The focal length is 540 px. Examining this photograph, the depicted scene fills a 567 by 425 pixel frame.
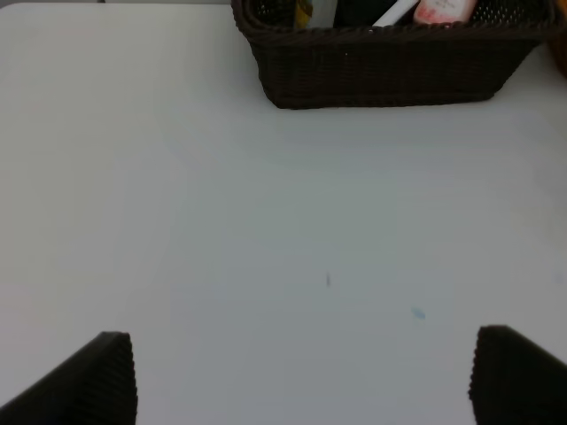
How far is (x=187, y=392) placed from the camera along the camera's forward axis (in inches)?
13.91

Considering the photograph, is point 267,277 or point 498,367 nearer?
point 498,367

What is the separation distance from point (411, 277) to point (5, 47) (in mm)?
469

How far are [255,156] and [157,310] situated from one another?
0.169 m

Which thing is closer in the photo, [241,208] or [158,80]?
[241,208]

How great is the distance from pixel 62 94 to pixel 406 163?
0.333m

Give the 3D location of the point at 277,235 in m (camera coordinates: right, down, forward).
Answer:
(-0.008, 0.016, 0.434)

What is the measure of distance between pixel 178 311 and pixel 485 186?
0.929ft

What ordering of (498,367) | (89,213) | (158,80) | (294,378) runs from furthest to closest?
1. (158,80)
2. (89,213)
3. (294,378)
4. (498,367)

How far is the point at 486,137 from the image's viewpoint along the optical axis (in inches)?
20.15

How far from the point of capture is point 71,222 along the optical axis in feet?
1.412

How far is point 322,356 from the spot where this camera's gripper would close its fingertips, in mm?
259

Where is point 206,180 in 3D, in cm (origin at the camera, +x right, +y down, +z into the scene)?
(-7.1, -3.0, 46.5)

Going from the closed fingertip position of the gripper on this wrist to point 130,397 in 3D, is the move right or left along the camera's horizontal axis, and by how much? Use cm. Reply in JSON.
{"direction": "left", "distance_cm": 3.8}

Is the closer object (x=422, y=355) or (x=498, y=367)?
(x=498, y=367)

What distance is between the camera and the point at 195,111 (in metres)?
0.518

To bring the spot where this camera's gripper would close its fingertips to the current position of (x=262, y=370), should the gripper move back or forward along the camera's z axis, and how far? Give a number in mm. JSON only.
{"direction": "forward", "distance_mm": 241}

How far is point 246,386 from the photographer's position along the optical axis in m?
0.358

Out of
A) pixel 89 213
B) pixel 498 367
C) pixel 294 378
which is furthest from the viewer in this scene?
pixel 89 213

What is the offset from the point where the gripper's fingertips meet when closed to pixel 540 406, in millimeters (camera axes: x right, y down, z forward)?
(40, 3, -30)

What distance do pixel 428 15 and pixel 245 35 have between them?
0.739 ft

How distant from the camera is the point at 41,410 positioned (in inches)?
3.43

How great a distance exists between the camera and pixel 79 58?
0.555 metres

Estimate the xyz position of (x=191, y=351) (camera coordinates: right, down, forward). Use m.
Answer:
(-0.066, 0.094, 0.371)

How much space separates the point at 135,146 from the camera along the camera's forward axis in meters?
0.485

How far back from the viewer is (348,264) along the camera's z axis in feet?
1.377

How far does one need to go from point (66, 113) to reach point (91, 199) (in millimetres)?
110
